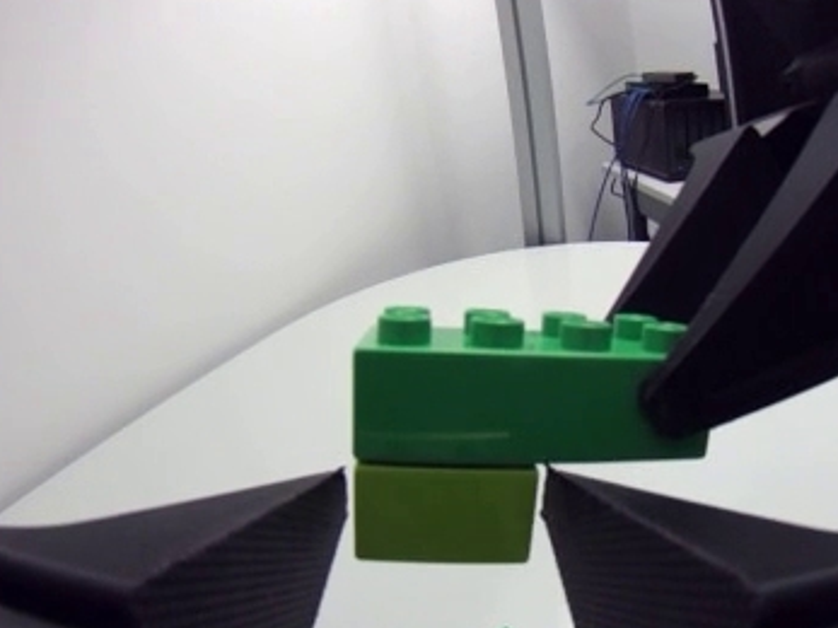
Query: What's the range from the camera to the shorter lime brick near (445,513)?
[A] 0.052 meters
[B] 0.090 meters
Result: [B] 0.090 meters
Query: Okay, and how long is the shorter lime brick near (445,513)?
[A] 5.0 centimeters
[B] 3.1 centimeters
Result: [B] 3.1 centimeters
